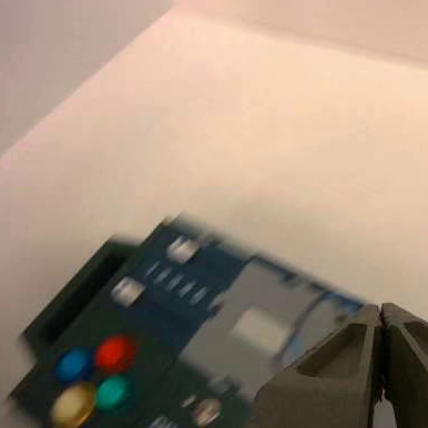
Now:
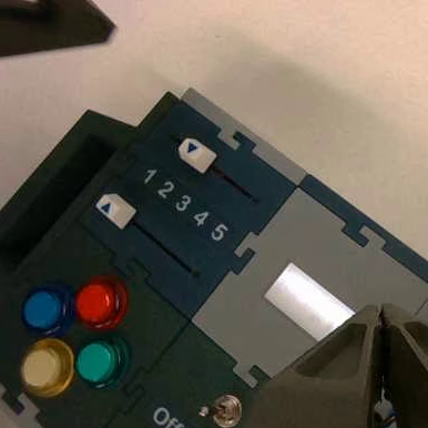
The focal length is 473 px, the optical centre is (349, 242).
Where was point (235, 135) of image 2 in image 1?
[211, 234]
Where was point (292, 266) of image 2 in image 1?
[249, 308]
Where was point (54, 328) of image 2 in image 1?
[79, 377]
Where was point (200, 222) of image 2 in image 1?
[187, 290]
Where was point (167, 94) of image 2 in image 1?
[166, 217]
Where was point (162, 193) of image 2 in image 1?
[162, 276]
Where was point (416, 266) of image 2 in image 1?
[332, 294]
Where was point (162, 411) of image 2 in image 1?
[157, 422]
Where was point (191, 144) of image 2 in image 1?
[182, 239]
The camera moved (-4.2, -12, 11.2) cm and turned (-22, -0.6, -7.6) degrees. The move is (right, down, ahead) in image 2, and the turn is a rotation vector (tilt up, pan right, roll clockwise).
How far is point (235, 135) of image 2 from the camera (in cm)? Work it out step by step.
Same point in image 1: (211, 234)
Lens distortion: small
With the camera's turn undone = (211, 234) rotated by (22, 0.6, 7.6) degrees = (219, 22)
Parallax in y = 22 - 135 = -113 px
Pixels from centre = 22 - 242 = -220 px
Depth = (focal length · move down - pixels from centre · move ahead) / parallax = (473 · (-12) - (-220) · 11.2) / (-113) = (-5676 - (-2464)) / (-113) = -3212 / (-113) = 28.4 cm
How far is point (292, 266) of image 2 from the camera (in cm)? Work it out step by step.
Same point in image 1: (249, 308)
Lens distortion: small
With the camera's turn undone = (249, 308) rotated by (22, 0.6, 7.6) degrees = (256, 110)
Parallax in y = 110 - 266 = -156 px
Pixels from centre = 110 - 242 = -132 px
Depth = (focal length · move down - pixels from centre · move ahead) / parallax = (473 · (-12) - (-132) · 11.2) / (-156) = (-5676 - (-1478.4)) / (-156) = -4197.6 / (-156) = 26.9 cm
